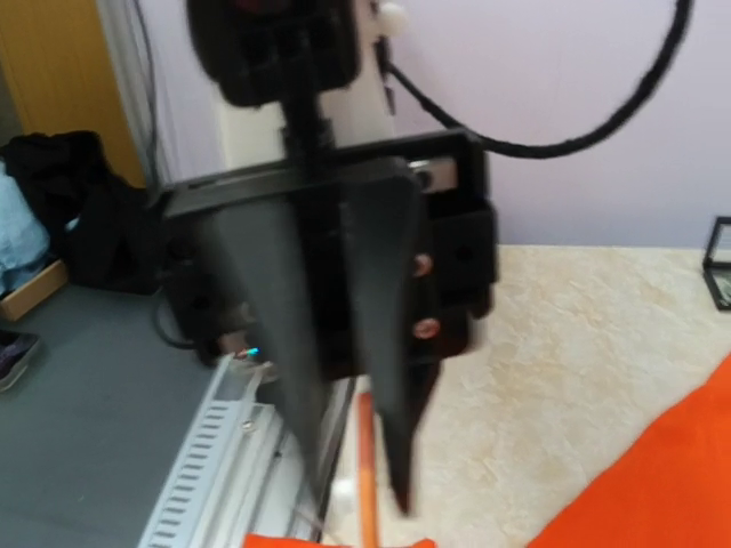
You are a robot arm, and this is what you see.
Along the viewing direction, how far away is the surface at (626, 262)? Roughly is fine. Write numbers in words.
Sixty-three centimetres.
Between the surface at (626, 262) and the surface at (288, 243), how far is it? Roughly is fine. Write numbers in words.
Fifty-nine centimetres.
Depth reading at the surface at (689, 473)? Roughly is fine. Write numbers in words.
Forty centimetres.
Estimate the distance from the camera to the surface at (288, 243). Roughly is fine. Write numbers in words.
Fourteen centimetres.
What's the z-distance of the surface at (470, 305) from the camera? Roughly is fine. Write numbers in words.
Seventeen centimetres.
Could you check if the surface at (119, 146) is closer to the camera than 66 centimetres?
Nope.
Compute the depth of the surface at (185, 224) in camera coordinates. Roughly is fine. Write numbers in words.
Fifteen centimetres.
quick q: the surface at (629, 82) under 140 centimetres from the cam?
Yep.
